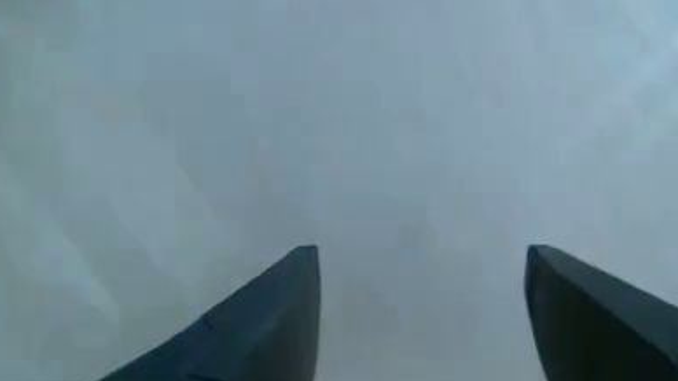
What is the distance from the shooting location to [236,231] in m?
0.212

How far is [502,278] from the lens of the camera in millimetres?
222

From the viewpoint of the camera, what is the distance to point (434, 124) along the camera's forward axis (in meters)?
0.229

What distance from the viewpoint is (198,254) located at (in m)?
0.208

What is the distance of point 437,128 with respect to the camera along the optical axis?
0.229m

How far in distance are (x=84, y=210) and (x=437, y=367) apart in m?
0.140

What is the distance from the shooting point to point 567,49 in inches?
9.58

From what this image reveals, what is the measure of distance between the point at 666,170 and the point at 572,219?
5.3cm

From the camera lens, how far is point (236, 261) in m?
0.210

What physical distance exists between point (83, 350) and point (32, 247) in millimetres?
39

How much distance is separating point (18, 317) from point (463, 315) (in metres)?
0.157

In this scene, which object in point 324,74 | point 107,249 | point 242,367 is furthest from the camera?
point 324,74

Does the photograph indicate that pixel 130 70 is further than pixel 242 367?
Yes

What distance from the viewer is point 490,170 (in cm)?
22.9

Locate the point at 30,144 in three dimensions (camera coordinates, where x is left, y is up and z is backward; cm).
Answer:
(10.8, 1.7, -20.7)

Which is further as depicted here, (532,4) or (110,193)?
(532,4)

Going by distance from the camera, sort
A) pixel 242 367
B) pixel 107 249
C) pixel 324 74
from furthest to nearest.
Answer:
pixel 324 74, pixel 107 249, pixel 242 367

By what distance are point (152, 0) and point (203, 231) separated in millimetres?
91

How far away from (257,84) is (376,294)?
9.2cm

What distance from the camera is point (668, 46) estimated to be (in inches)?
9.89

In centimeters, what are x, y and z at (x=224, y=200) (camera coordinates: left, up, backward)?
(4.2, -0.3, -21.3)

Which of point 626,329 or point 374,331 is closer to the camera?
point 626,329

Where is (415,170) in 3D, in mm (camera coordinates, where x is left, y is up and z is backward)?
(-31, 8, -225)
